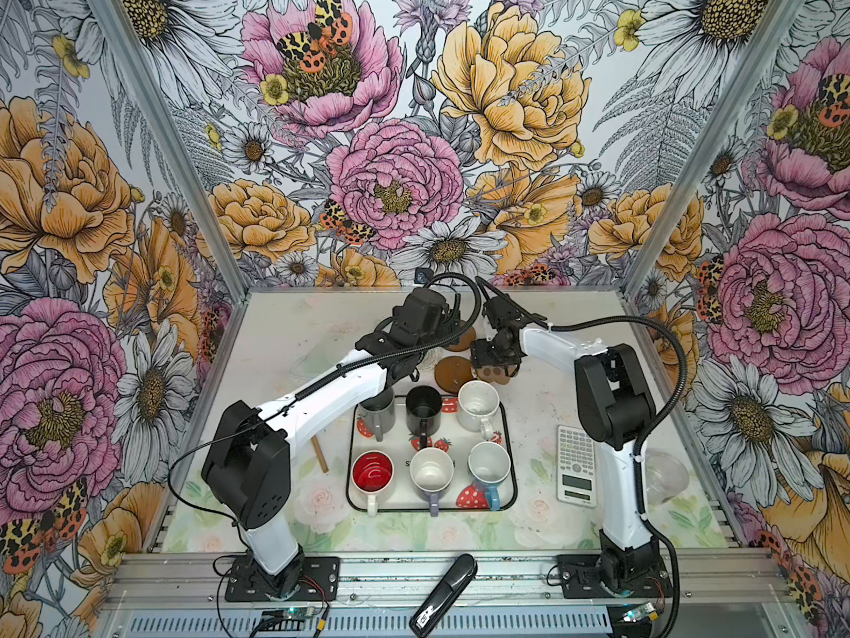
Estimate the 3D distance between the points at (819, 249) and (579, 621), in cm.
75.9
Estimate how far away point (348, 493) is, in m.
0.837
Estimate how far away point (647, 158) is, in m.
0.984
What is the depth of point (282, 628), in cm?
73.2
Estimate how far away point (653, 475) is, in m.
0.870
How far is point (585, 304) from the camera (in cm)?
123.9
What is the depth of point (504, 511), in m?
0.829
